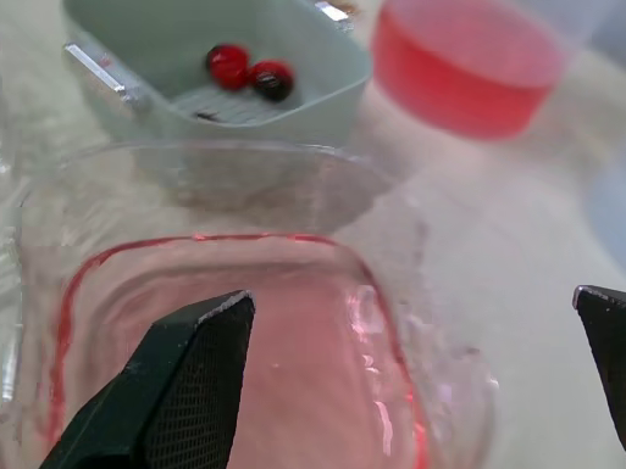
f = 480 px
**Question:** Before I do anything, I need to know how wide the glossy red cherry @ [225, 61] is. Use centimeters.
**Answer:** 2.7

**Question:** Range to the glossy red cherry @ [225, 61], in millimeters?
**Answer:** 331

